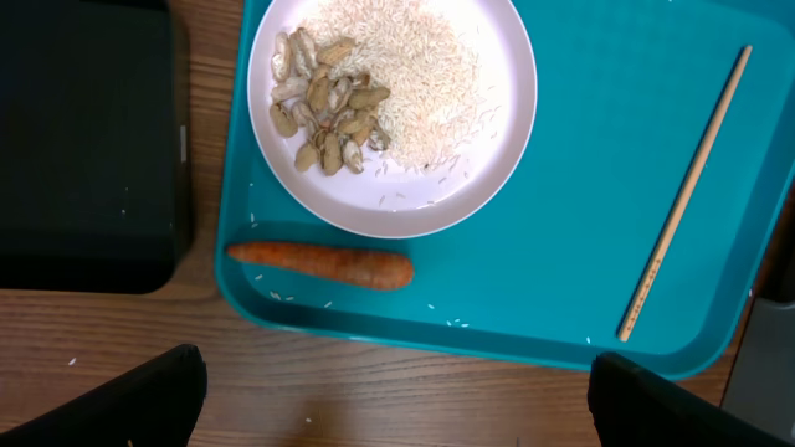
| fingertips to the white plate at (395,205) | 20 cm. |
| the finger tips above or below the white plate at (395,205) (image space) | Below. |
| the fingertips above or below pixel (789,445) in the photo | Above. |
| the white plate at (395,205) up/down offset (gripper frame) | Down 4 cm. |
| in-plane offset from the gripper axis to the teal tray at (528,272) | Right 10 cm, then down 10 cm. |
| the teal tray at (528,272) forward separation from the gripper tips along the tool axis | 20 cm. |
